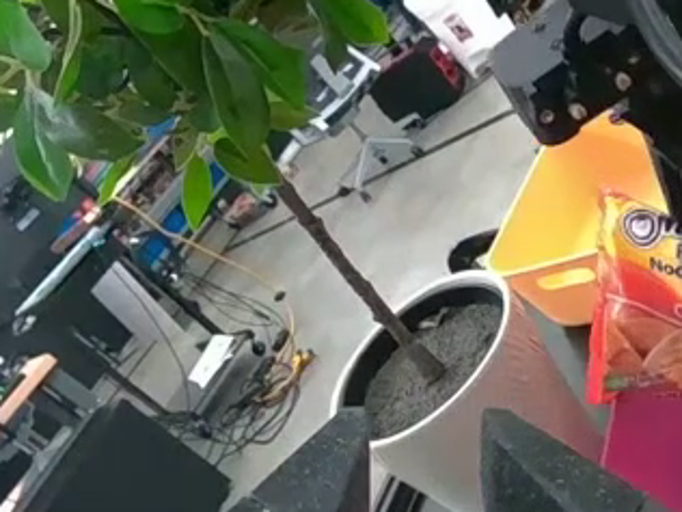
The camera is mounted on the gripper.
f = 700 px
| the spot at pixel (404, 189) rearward offset from the spot at pixel (324, 389) | 1.01 metres. |
| the spot at pixel (251, 243) distance from viewpoint | 5.39 metres. |
| the spot at pixel (404, 78) or the spot at pixel (251, 387) nearer camera | The spot at pixel (251, 387). |
